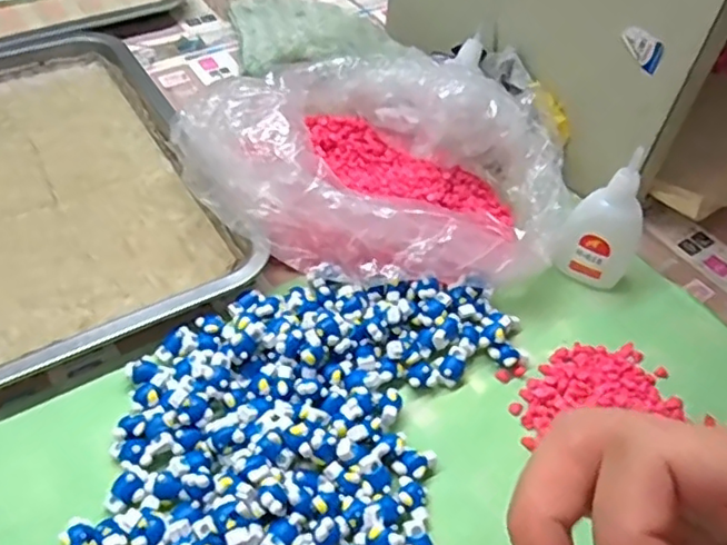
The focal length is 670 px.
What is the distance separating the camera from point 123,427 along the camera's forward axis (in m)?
0.331

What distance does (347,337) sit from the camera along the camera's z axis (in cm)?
36.5

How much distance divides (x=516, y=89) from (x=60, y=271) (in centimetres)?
32.5

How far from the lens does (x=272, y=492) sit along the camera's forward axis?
11.63 inches

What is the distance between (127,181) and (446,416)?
0.273m

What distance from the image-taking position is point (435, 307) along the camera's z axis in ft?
1.265

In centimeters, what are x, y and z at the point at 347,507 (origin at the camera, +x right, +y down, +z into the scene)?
(-0.7, 10.8, 31.0)

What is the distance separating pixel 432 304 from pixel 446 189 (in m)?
0.094

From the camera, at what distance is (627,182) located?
388 millimetres

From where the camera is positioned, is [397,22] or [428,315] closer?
[428,315]

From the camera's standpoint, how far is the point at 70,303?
0.391m

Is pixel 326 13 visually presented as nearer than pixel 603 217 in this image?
No

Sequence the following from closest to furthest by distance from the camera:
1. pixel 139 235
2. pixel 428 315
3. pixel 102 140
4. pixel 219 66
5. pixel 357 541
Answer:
1. pixel 357 541
2. pixel 428 315
3. pixel 139 235
4. pixel 102 140
5. pixel 219 66

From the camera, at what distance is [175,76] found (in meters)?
0.560

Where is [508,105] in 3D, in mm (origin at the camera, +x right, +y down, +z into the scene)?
(96, -110, 444)

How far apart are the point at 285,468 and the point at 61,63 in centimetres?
40.7

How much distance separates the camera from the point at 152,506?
1.012 feet

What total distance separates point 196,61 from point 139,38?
64 millimetres

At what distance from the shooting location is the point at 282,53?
0.541 metres

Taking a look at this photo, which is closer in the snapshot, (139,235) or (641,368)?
(641,368)

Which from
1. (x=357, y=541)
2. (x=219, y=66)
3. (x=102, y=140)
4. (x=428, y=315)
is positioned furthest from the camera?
(x=219, y=66)

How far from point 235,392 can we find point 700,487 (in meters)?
0.243

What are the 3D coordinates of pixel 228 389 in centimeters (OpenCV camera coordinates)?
(-6.9, 6.0, 34.2)
